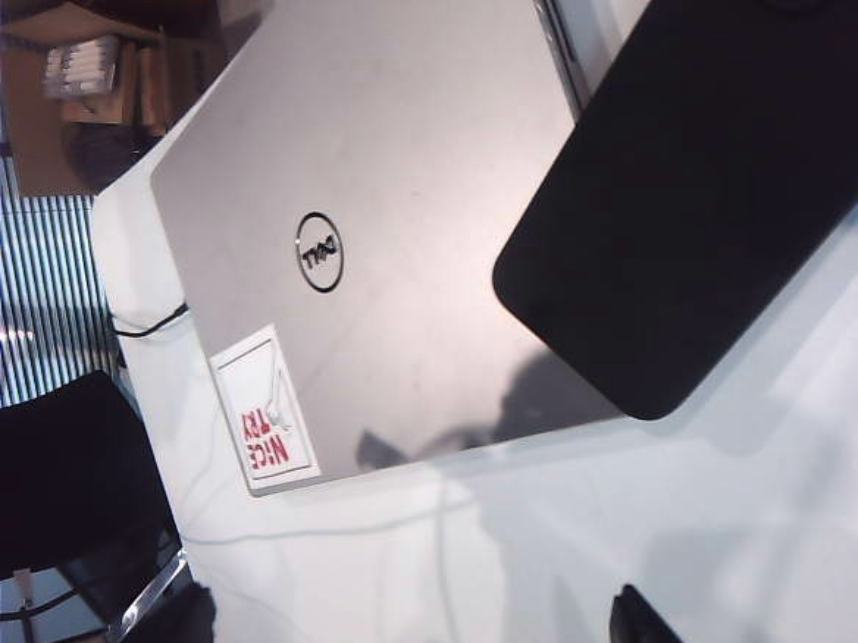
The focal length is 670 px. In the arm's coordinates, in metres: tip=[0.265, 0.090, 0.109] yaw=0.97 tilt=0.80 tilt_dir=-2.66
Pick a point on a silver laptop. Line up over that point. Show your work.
Silver laptop: pixel (344, 191)
Where the gripper would land: (800, 399)
Error right in the picture ≈ -0.202 m
Error up in the picture ≈ 0.064 m
Picture right, in the arm's axes = (cos(yaw), sin(yaw)) = (cos(0.97), sin(0.97)) = (0.565, 0.825)
Picture up, in the arm's axes = (-sin(yaw), cos(yaw)) = (-0.825, 0.565)
Move = error right × picture right + error up × picture up = -0.202 × (0.565, 0.825) + 0.064 × (-0.825, 0.565) = (-0.167, -0.130) m
Target = tip + move = (0.265, 0.090) + (-0.167, -0.130) = (0.098, -0.040) m
Length of the move = √((-0.167)² + (-0.130)²) = 0.212 m
Lined up before moving (within 0.02 m)? 0.212 ≥ 0.02, so no
